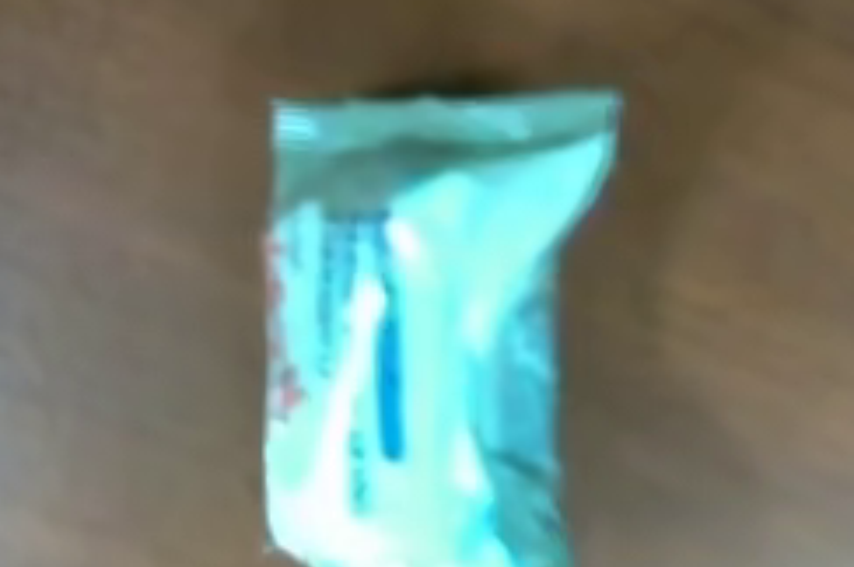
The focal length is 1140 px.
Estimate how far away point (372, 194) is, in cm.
21.6
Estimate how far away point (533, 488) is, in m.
0.24
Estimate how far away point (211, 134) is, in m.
0.25
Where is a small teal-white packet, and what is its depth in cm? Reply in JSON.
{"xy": [435, 187], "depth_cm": 20.7}
